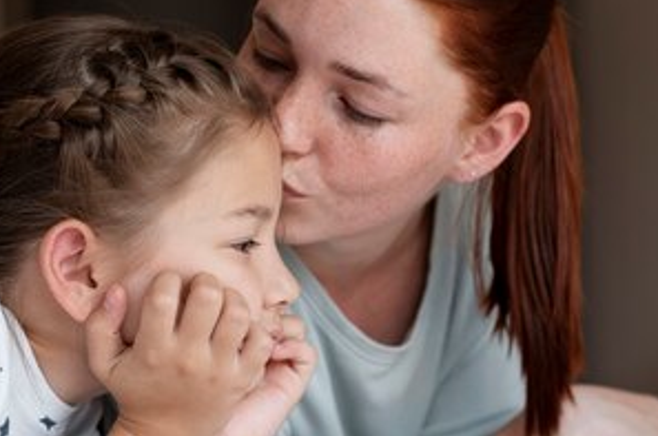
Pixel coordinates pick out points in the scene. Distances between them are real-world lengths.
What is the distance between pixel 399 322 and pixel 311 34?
1.25ft

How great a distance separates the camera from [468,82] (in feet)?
4.82

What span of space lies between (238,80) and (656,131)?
2.47 m

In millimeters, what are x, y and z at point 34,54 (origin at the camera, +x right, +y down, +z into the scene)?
(-215, -119, 1243)

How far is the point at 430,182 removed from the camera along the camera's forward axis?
60.0 inches

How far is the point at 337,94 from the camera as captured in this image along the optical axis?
4.63 feet

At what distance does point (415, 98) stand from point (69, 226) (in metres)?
0.38

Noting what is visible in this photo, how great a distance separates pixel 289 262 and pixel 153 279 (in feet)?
1.44

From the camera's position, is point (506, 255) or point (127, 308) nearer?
point (127, 308)

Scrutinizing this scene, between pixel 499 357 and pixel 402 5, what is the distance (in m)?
0.47

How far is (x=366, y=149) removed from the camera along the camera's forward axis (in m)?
1.42

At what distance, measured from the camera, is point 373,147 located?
4.67 feet

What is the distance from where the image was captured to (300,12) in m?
1.41

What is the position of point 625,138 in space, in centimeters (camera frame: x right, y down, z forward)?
(65, -17, 369)

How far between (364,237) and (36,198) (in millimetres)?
459

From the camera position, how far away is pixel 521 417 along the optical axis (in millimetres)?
1584

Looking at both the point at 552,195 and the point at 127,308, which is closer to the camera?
the point at 127,308

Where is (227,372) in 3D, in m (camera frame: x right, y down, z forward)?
(-0.07, 0.10, 1.11)

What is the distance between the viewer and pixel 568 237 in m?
1.62

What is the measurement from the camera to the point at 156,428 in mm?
1126
